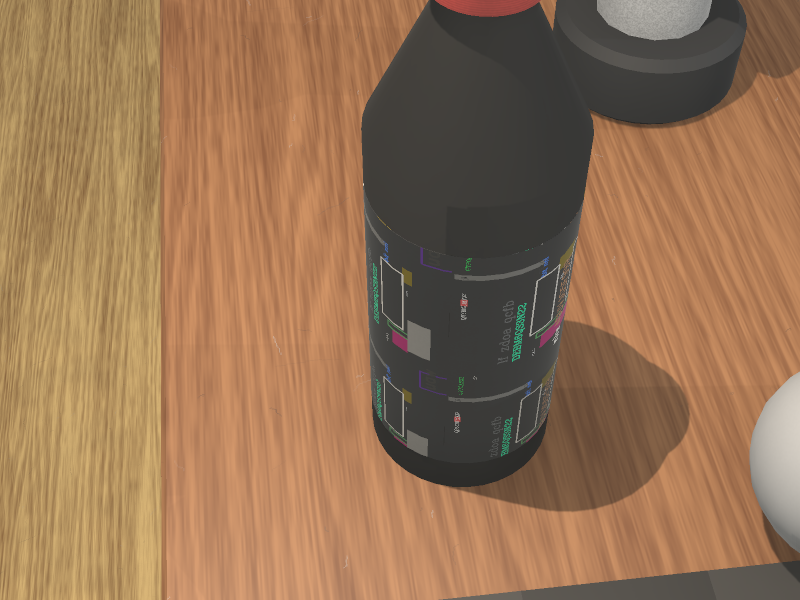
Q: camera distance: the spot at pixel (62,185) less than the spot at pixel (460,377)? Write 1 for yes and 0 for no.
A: 0
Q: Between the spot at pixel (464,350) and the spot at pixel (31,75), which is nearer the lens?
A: the spot at pixel (464,350)
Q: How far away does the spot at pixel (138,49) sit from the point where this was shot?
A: 6.6 feet
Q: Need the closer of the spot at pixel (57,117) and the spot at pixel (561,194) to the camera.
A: the spot at pixel (561,194)
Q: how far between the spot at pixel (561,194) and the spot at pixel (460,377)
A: 0.2 feet
